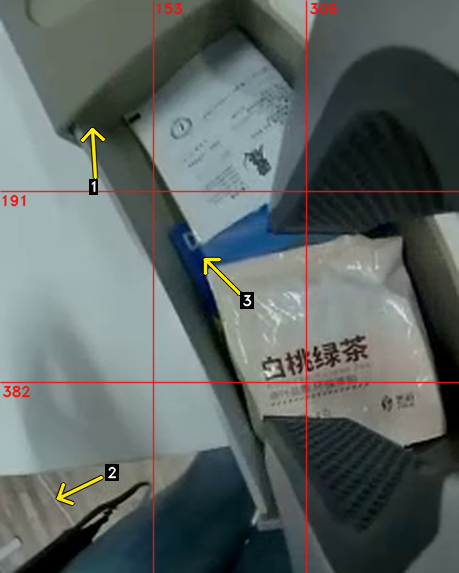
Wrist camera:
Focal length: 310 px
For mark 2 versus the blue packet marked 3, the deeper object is mark 2.
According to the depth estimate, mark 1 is 14.9 cm from the camera.
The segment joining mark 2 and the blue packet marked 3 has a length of 165.7 cm.
